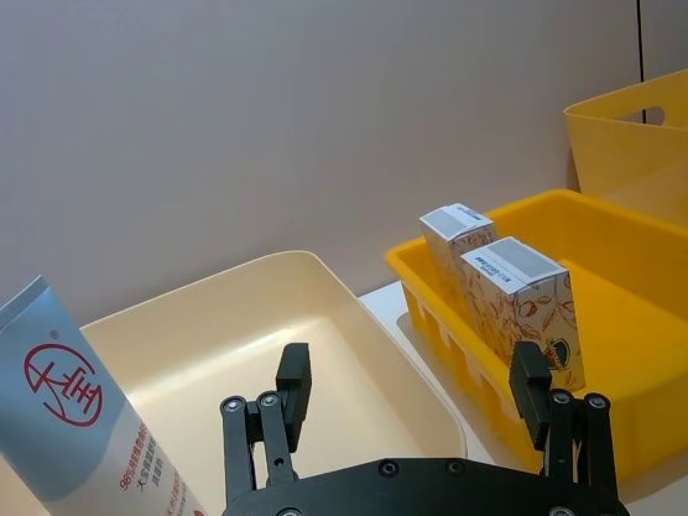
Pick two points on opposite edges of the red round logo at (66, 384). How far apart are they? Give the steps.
Real size ~ 3.8 cm
Endpoints: (32, 349), (98, 416)
Size in pixels = sqrt((98 - 32)**2 + (416 - 349)**2) = 94 px
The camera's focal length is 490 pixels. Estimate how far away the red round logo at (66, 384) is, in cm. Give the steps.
Depth = focal length * real size / size in pixels = 490 * 3.8 / 94 = 19.8 cm
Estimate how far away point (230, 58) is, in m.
0.408
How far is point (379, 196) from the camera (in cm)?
49.5
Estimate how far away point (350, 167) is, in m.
0.475
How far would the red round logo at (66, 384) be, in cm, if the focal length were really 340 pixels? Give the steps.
Depth = focal length * real size / size in pixels = 340 * 3.8 / 94 = 13.7 cm
